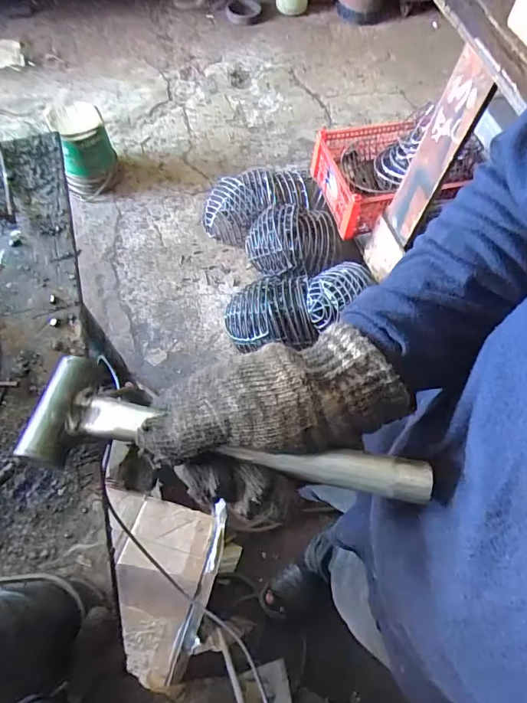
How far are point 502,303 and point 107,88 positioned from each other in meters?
1.92

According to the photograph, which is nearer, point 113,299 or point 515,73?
point 515,73

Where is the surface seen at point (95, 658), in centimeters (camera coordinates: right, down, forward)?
(-8.9, 16.3, 23.5)

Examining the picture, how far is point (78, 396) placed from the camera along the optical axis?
286mm

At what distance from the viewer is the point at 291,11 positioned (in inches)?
79.48

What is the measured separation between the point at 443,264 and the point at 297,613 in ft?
3.28

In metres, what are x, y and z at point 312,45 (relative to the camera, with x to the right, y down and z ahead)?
(0.217, -1.365, 1.974)

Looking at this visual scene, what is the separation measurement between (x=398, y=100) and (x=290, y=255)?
106.2 centimetres

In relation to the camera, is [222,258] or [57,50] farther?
[57,50]

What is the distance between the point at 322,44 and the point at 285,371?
7.411ft

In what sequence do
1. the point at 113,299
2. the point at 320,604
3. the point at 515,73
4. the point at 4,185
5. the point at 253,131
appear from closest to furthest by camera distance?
1. the point at 4,185
2. the point at 515,73
3. the point at 320,604
4. the point at 113,299
5. the point at 253,131

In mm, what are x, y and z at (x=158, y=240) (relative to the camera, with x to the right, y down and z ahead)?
(-352, -372, 1489)

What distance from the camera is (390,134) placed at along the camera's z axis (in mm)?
1392

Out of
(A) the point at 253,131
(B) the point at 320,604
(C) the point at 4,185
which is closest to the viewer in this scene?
(C) the point at 4,185

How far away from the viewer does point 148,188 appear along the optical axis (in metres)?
1.56

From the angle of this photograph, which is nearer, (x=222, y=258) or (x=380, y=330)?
(x=380, y=330)

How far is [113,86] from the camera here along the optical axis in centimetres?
173.9

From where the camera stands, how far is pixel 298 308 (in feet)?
4.05

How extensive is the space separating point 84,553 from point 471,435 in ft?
0.84

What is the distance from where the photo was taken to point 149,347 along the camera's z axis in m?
1.33

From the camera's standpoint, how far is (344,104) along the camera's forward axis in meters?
1.83

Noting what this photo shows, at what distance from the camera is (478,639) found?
0.22 meters

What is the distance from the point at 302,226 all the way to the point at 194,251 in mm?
371
